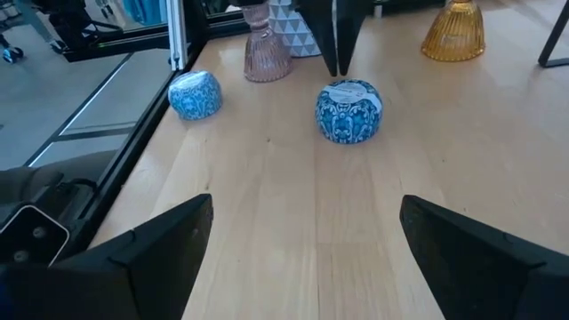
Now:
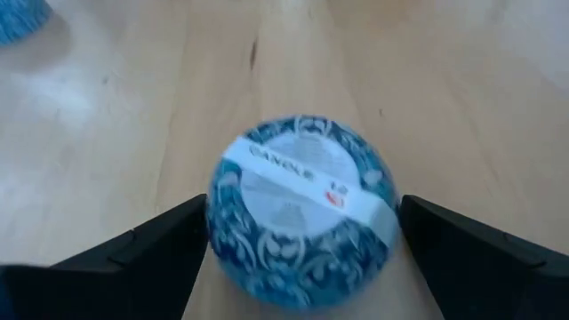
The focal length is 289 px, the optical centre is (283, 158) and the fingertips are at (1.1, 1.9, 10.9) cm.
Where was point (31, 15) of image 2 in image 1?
[217, 102]
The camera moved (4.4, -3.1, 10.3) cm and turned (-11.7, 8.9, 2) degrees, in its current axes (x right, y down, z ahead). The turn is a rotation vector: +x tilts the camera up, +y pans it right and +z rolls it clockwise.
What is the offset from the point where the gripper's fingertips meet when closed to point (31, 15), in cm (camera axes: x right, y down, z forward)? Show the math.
Same point in image 1: (217, 102)
Lens distortion: small
Without the rotation = (217, 102) rotated by (11.7, -8.9, -2) degrees = (158, 36)
Disparity in x = 158 - 31 = 127 px
Pixels from centre = 158 - 283 = -125 px
Depth = (focal length * move right - pixels from centre * move ahead) / disparity = (289 * 4.4 - (-125) * 10.3) / 127 = (1271.6 - (-1287.5)) / 127 = 2559.1 / 127 = 20.2 cm
Right of the camera = (x - centre x) * depth / focal length = (31 - 283) * 20.2 / 289 = -17.6 cm
Down from the camera = (y - centre y) * depth / focal length = (15 - 158) * 20.2 / 289 = -10.0 cm
From the fingertips = (right, down, depth) - fingertips = (-17.6, -10.0, 20.2) - (1.1, 1.9, 10.9) = (-18.7, -11.9, 9.3) cm
Between the fingers? no
